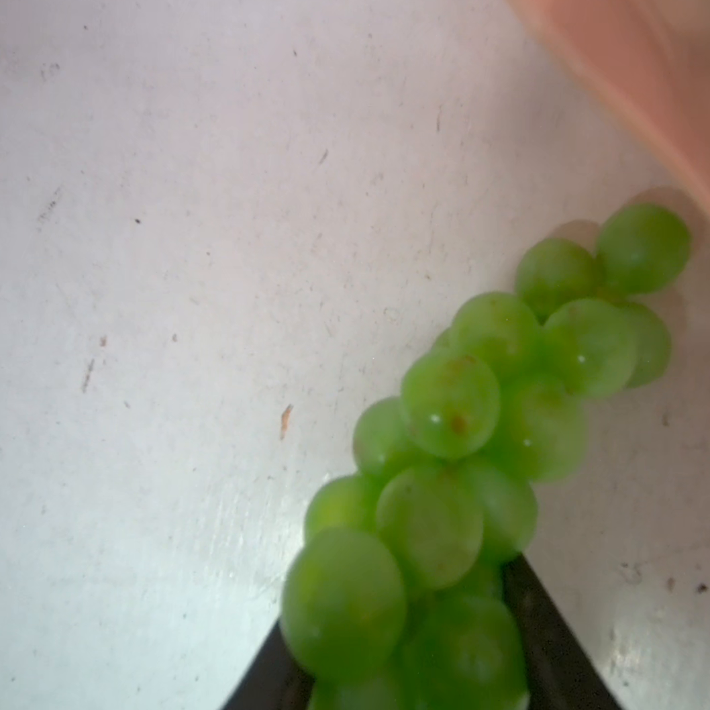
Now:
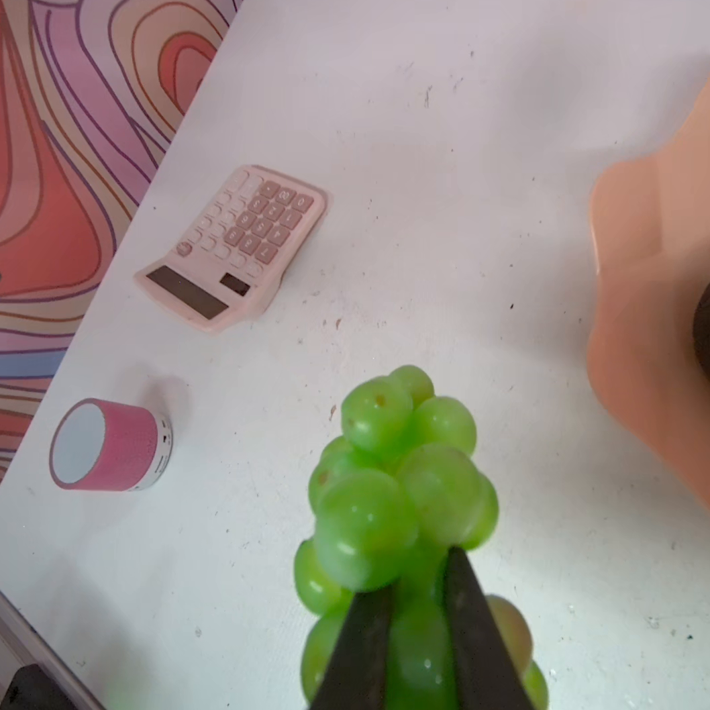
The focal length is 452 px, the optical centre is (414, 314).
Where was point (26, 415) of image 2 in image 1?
out of view
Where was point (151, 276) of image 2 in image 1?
out of view
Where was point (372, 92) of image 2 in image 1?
out of view
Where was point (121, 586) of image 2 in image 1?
out of view
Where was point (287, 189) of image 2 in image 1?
out of view
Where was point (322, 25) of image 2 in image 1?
out of view
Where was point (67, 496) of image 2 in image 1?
out of view
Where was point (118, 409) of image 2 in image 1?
out of view
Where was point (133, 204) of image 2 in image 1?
out of view
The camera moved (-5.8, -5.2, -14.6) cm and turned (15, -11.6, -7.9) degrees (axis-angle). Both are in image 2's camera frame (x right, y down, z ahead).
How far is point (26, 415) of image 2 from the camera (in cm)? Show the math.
In image 1: out of view, so can't triangulate
Depth: about 50.8 cm
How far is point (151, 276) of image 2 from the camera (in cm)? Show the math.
In image 1: out of view, so can't triangulate
Depth: about 39.1 cm
